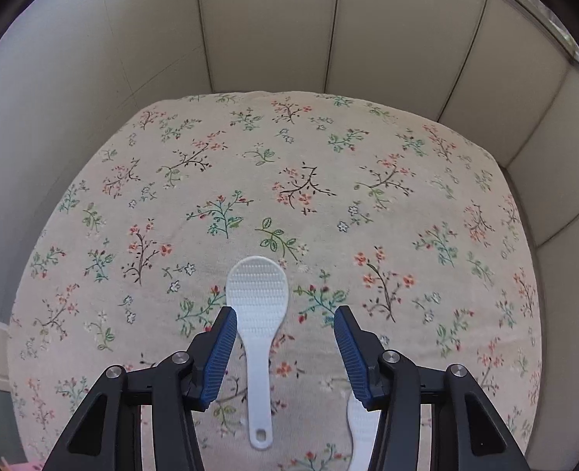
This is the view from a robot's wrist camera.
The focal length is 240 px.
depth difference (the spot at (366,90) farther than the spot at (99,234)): 0.448 meters
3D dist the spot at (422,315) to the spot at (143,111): 0.433 meters
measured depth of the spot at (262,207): 0.199 meters
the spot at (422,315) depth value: 0.161 meters
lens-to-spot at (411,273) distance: 0.178 meters
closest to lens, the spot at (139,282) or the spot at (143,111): The spot at (139,282)
